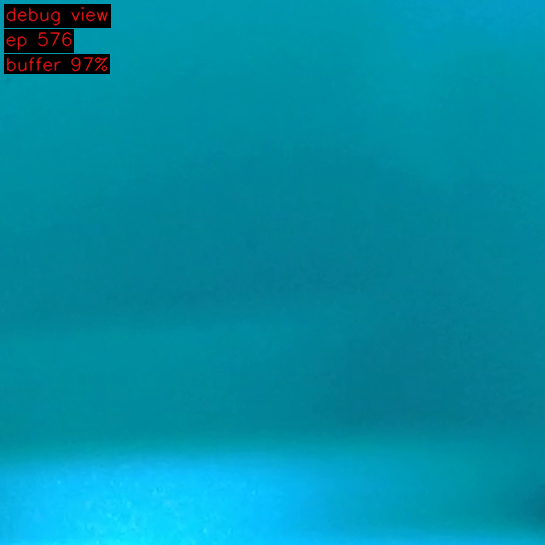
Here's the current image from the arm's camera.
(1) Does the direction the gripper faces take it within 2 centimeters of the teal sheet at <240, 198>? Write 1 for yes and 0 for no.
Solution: 0
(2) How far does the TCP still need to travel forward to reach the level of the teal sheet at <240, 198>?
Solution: Around 0.7 centimeters.
